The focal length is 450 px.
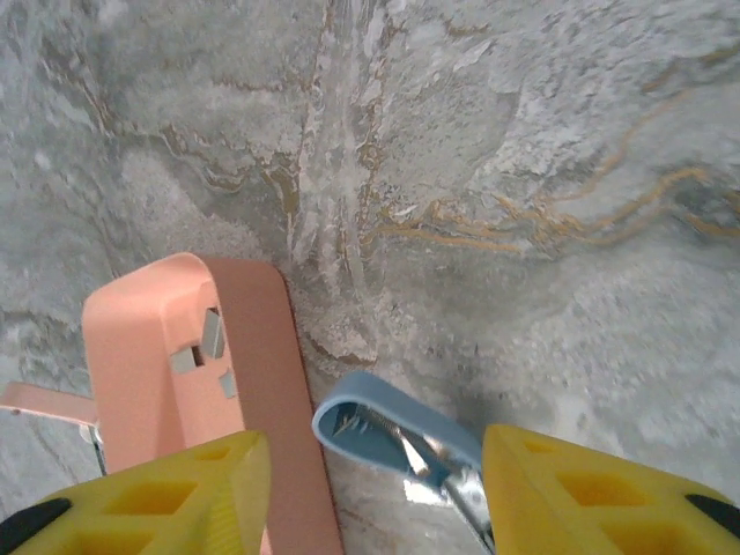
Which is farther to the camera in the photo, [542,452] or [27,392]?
[27,392]

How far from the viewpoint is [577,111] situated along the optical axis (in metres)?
0.14

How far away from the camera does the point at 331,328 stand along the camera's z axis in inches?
7.97

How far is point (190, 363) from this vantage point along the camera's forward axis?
0.26 metres

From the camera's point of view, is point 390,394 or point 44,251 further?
point 44,251

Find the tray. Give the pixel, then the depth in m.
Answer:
(250, 348), 0.184 m

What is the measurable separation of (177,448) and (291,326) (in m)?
0.13

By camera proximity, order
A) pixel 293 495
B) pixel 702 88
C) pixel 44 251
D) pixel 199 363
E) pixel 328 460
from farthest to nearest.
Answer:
pixel 44 251, pixel 199 363, pixel 328 460, pixel 293 495, pixel 702 88

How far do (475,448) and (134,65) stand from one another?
11.56 inches

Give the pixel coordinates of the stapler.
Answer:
[387,422]

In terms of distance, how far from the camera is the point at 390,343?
7.26 inches

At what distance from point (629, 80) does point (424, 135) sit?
0.07 meters

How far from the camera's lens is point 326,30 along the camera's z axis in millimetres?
189

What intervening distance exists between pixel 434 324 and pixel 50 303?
0.38m

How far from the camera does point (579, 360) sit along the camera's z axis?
14.2 centimetres

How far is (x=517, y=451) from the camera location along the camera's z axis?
7.7 centimetres

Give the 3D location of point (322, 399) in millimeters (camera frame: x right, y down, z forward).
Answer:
(-23, 56, 210)

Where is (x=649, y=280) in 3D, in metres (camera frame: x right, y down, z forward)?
(0.080, 0.001, 0.129)

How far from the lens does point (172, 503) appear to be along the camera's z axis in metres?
0.07
